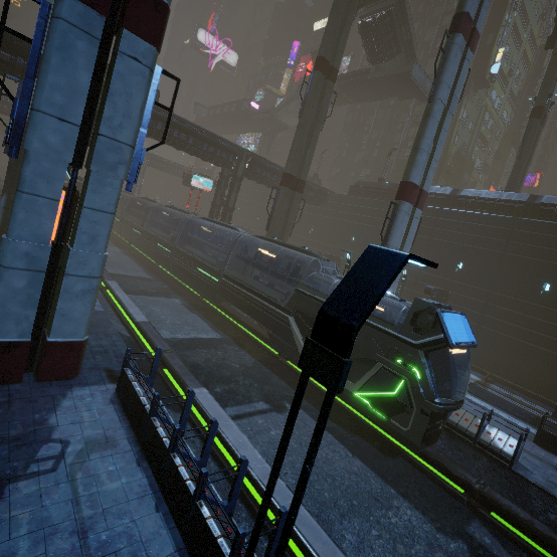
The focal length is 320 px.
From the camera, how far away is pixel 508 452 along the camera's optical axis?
455 inches

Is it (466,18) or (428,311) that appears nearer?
(428,311)

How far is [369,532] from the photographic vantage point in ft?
27.7

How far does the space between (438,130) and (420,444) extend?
1584cm

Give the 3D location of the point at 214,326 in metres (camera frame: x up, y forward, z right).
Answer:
(-2.90, 20.22, -3.91)

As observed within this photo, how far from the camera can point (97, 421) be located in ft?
26.3

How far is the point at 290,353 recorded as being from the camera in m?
16.1

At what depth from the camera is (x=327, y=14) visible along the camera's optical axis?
58.8 meters

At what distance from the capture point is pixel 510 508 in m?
9.70

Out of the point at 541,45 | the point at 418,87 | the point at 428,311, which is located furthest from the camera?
the point at 541,45

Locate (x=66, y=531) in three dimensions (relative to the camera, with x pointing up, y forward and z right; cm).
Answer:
(-403, 549, -337)

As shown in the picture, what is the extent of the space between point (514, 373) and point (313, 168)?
46.6 metres

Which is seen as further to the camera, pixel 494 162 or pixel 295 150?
pixel 494 162

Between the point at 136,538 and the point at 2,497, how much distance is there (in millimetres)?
2343

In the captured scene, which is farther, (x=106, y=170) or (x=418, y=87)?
(x=418, y=87)

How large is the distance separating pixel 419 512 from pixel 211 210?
28878 millimetres

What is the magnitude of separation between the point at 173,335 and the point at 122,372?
7.94 metres

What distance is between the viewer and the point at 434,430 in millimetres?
11641

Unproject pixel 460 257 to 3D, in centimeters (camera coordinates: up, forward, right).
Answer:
(180, 2678, 1558)

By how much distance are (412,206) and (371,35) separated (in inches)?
960

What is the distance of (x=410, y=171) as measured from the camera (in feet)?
55.3

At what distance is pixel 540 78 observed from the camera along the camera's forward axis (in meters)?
48.3

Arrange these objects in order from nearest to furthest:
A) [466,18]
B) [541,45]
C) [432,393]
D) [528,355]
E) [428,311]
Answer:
1. [432,393]
2. [428,311]
3. [466,18]
4. [528,355]
5. [541,45]
